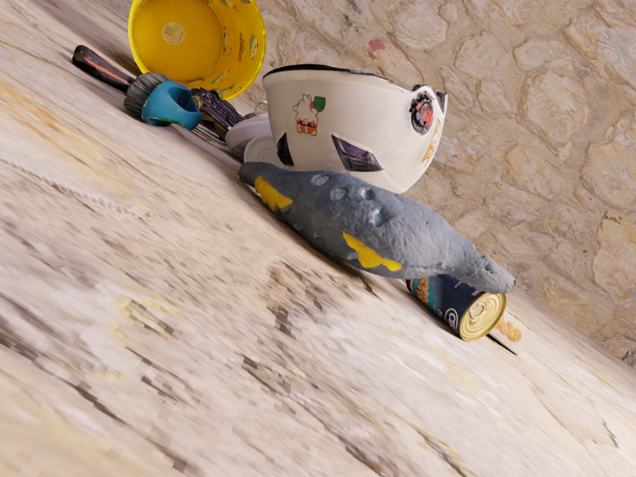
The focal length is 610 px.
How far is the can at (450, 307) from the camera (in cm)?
76.1
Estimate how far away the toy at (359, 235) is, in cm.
67.6
